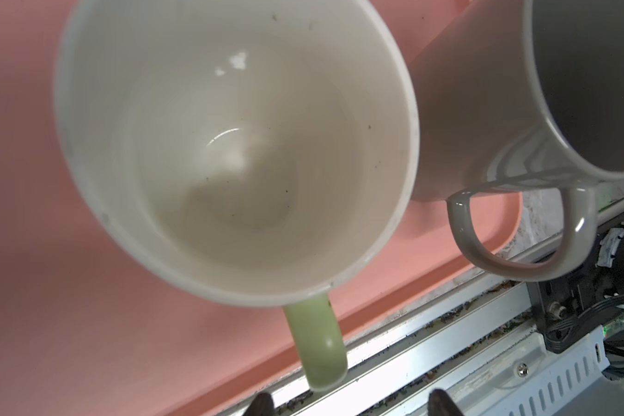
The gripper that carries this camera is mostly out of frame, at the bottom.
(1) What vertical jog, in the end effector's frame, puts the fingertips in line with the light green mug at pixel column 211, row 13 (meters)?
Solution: Shift 0.100m up.
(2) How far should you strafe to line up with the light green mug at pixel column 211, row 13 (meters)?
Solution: It comes to 0.036m left.
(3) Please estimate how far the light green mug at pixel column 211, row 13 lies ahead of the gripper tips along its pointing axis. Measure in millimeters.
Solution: 40mm in the pointing direction.
